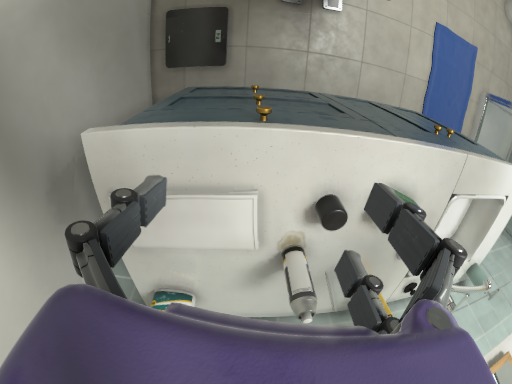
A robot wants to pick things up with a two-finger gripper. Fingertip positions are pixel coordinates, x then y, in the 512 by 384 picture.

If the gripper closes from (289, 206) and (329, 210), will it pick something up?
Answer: No

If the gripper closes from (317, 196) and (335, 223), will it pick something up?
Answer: Yes

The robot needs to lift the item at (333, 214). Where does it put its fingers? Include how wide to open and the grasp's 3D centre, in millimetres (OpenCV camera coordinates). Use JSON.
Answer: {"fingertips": [[312, 218], [346, 199]], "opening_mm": 67, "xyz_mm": [124, 29, 376]}

